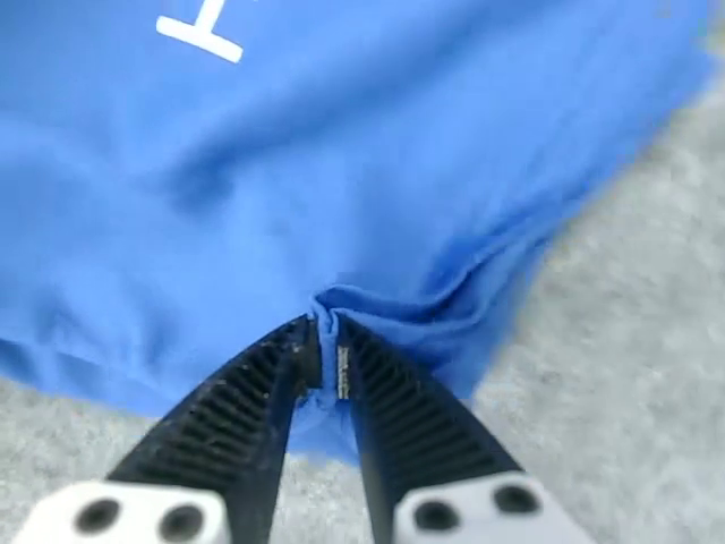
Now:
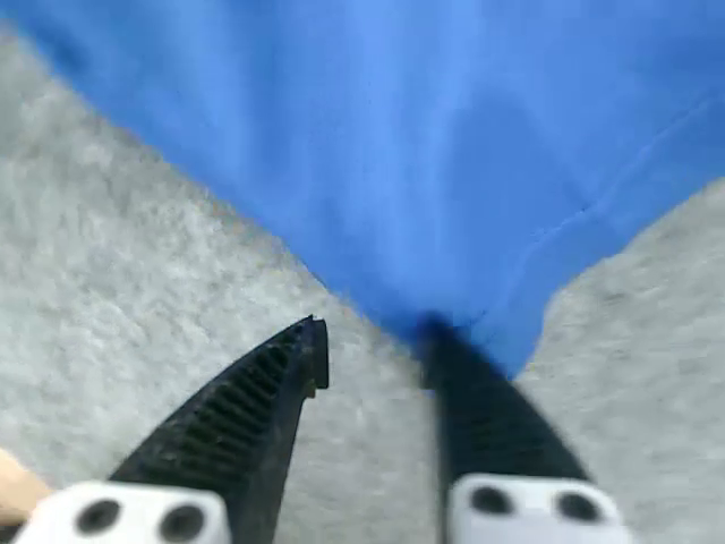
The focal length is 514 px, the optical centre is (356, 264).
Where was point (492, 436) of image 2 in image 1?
on the gripper
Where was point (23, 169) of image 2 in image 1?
[54, 404]
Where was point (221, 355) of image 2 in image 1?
hidden
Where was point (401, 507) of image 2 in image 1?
out of view
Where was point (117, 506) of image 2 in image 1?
on the gripper
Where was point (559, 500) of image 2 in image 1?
on the gripper
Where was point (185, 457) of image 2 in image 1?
on the gripper
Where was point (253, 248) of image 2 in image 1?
hidden
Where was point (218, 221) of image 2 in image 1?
hidden
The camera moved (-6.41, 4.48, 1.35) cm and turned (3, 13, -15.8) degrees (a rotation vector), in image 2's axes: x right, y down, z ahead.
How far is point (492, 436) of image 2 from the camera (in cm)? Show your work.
In image 1: it moves with the camera, so can't triangulate
Depth by eye ~ 9.1 cm
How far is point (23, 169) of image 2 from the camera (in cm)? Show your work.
In image 1: (54, 404)
Lens distortion: small
With the camera's turn undone = (54, 404) rotated by (-3, -13, 15.8) degrees = (-175, 339)
Parallax in x = -175 - 23 = -198 px
Pixels from centre = -175 - 356 = -531 px
Depth = (focal length * move right - pixels from centre * move ahead) / parallax = (514 * (-6.41) - (-531) * 1.35) / (-198) = (-3294.74 - (-716.85)) / (-198) = -2577.89 / (-198) = 13.0 cm
